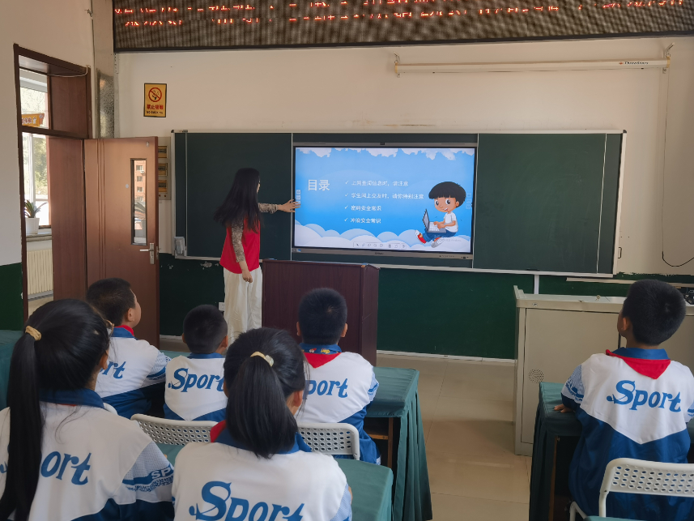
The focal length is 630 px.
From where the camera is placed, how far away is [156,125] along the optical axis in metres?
5.63

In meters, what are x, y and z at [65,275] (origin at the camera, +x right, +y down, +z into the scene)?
(-2.60, 0.14, 5.75)

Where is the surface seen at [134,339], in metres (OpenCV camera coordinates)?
(-0.83, 0.31, 2.44)

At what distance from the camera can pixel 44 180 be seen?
7.59 meters

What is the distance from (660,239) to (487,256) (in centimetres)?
127

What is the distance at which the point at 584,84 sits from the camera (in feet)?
15.8

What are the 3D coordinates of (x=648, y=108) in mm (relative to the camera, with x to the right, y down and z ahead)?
(2206, -1109, 4728)

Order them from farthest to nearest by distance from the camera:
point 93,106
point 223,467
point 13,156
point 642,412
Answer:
point 93,106 > point 13,156 > point 642,412 > point 223,467

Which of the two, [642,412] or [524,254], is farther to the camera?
[524,254]

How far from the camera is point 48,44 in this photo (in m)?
4.96

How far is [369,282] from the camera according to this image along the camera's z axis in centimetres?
398

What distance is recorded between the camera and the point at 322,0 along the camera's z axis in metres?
5.16

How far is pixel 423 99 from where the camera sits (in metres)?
5.10

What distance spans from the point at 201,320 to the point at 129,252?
3731mm

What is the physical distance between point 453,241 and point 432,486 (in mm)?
2390

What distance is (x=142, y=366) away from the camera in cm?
231

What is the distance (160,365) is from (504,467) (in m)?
1.91

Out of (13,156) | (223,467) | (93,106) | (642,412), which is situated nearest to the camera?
(223,467)

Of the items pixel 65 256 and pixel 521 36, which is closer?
pixel 521 36

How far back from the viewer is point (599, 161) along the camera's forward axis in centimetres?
475

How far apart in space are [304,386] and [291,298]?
2.61 meters

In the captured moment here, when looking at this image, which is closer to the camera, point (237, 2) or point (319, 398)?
point (319, 398)

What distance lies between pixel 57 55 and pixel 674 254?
200 inches
